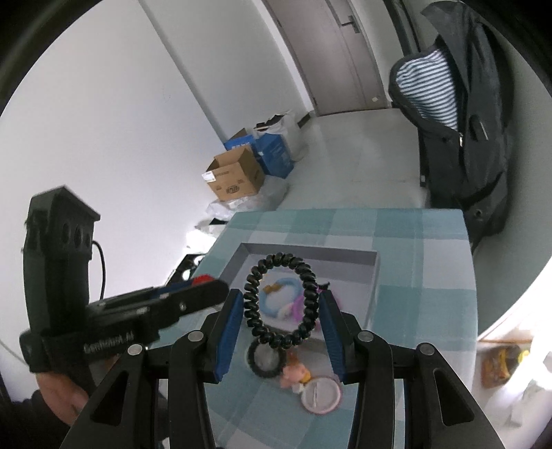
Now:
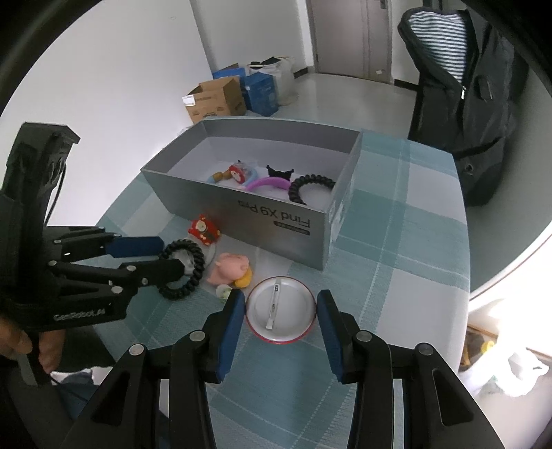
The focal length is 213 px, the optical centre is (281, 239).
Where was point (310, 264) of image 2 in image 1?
hidden
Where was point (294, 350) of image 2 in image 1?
[347, 416]
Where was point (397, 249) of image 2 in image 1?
[415, 332]
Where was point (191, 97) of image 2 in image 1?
[210, 173]
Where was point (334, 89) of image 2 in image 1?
[339, 131]
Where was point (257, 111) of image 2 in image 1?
[275, 173]
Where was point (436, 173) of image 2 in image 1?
[447, 242]
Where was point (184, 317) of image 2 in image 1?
[267, 405]
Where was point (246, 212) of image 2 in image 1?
[303, 340]
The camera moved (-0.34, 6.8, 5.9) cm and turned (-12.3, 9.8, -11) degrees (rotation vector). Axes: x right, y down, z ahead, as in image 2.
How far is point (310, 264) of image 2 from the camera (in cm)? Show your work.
In image 1: hidden, so can't triangulate
Depth by eye ≈ 15.0 cm
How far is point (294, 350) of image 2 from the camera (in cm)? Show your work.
In image 1: (347, 416)
Lens distortion: too large to triangulate
Depth by eye ≈ 12.2 cm
